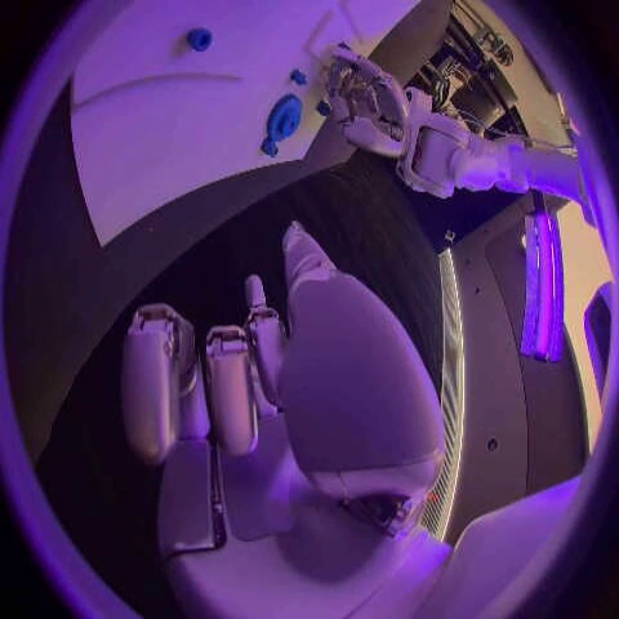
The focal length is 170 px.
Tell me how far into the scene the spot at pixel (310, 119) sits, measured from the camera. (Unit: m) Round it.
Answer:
Roughly 0.25 meters from the viewpoint.
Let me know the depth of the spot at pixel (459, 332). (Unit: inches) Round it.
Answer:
The camera is 53 inches from the spot at pixel (459, 332).
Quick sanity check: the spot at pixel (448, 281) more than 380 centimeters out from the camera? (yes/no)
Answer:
No.
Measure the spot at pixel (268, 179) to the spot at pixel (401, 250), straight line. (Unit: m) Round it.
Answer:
I get 1.50 meters.
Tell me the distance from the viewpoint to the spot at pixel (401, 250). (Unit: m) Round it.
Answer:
1.45 meters.
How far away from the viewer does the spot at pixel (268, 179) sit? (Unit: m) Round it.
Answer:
The spot at pixel (268, 179) sits about 0.33 meters away.
